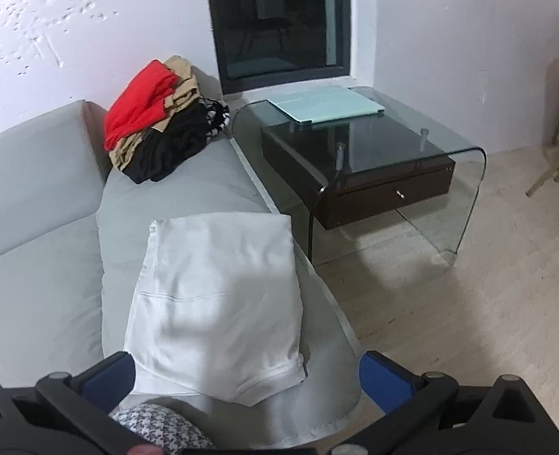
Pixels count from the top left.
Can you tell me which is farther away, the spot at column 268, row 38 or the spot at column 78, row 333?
spot at column 268, row 38
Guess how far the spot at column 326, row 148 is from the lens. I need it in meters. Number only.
0.824
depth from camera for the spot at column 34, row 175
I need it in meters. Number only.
0.608
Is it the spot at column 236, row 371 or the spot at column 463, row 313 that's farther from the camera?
spot at column 463, row 313
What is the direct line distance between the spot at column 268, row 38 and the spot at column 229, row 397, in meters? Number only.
1.040
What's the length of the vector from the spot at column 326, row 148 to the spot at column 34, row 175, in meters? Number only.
0.666
